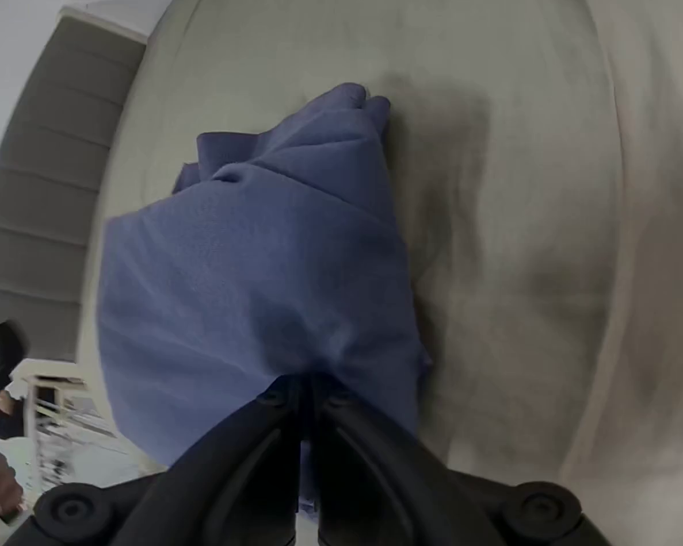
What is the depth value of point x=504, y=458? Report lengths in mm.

Approx. 80 mm

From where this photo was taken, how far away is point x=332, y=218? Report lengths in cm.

Approx. 10.2 cm

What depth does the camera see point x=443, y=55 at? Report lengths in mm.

Approx. 104 mm

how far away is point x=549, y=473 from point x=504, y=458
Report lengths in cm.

Approx. 1.5 cm

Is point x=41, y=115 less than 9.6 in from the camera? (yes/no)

No

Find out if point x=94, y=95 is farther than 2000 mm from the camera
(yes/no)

No

